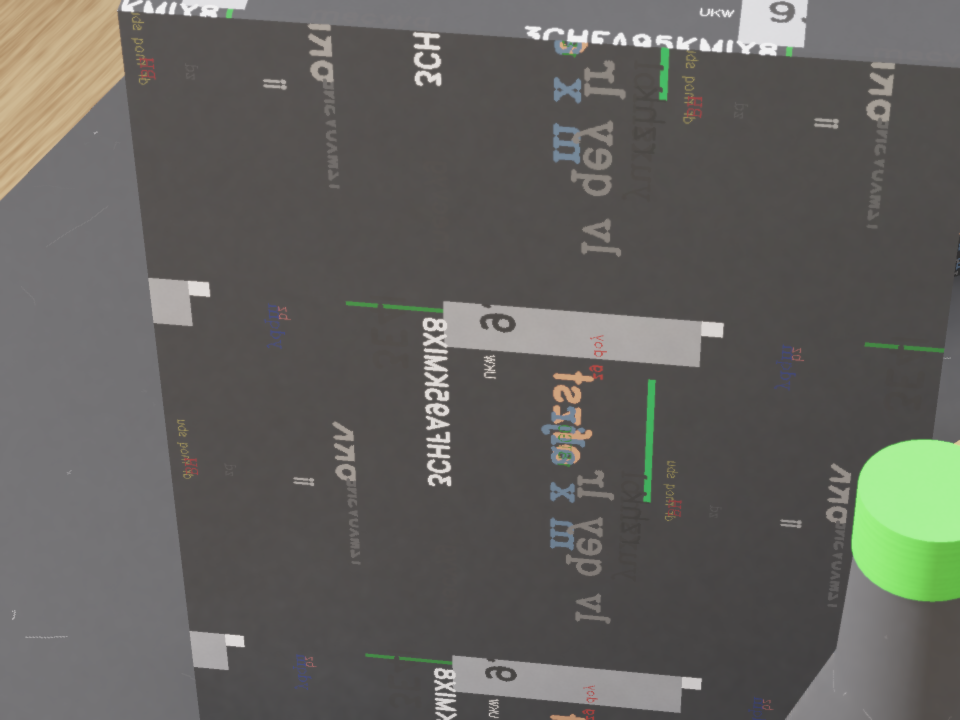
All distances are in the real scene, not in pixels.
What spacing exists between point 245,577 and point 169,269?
0.354 ft

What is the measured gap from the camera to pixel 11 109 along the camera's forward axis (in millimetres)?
2671

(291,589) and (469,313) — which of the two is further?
(291,589)

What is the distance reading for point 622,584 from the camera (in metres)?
0.734

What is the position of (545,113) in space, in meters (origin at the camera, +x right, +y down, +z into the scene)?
(0.015, -0.057, 0.636)

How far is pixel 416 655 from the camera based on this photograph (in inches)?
30.05

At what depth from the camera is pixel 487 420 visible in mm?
702

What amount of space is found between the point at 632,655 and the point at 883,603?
0.191m

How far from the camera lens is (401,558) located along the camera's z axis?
2.424ft

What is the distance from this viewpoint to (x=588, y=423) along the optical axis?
698 mm

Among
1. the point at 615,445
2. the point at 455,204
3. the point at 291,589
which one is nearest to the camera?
the point at 455,204

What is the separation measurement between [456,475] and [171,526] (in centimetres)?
19.4

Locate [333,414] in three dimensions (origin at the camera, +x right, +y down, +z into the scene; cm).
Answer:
(-3.8, 1.4, 70.7)

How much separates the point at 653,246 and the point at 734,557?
4.13 inches

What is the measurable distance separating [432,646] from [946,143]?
220 mm

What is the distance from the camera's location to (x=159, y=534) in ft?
2.893

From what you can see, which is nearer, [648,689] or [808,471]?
[808,471]

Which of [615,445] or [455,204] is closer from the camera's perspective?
[455,204]

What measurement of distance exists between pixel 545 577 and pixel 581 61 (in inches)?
6.62

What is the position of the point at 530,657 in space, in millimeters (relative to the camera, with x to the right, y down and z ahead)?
(14, 82, 758)

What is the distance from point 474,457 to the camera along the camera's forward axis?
0.711 metres

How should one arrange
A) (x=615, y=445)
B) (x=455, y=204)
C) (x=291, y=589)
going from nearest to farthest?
(x=455, y=204) → (x=615, y=445) → (x=291, y=589)

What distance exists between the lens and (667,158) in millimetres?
639
